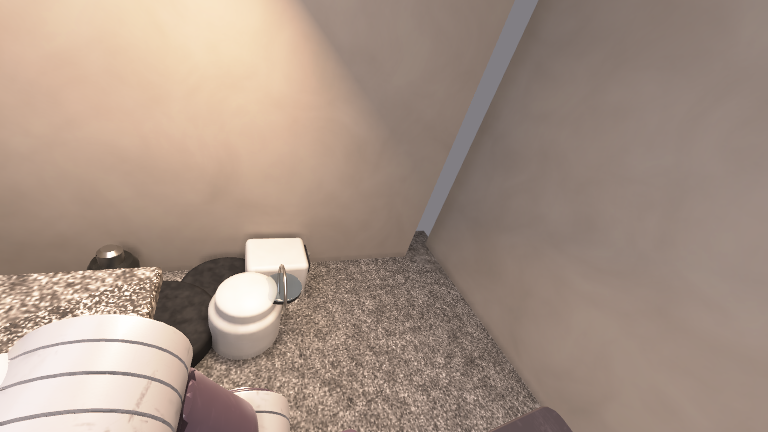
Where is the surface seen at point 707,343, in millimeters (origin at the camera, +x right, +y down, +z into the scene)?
(1239, 488, 1101)

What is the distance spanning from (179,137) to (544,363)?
227.1cm

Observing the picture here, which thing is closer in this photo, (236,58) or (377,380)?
(236,58)

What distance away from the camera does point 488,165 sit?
2.062 metres

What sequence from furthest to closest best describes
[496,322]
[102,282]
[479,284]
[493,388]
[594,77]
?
[479,284]
[496,322]
[493,388]
[594,77]
[102,282]

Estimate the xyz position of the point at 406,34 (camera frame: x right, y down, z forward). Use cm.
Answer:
(11.2, -90.4, 143.2)

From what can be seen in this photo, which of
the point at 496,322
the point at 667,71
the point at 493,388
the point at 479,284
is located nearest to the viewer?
the point at 667,71

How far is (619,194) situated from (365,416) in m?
1.606

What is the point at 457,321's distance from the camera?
6.717 feet

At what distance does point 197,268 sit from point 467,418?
170.6 cm

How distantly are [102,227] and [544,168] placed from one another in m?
2.389

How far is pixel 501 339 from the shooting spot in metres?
1.945

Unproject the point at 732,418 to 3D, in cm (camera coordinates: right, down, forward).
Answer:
(126.5, 73.5, 104.4)

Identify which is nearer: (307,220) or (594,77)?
(594,77)

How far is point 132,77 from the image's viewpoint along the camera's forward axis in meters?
1.148

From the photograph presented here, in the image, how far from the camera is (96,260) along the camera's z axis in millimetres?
1410

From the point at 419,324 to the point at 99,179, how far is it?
188.2 cm

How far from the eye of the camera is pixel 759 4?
3.284 feet

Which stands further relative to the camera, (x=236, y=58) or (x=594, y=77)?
(x=594, y=77)

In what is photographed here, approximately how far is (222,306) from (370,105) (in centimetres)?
124.3

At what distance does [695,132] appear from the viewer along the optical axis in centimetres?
113.7

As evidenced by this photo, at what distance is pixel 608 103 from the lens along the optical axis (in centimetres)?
140.3

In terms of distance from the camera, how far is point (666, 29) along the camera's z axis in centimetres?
121.7
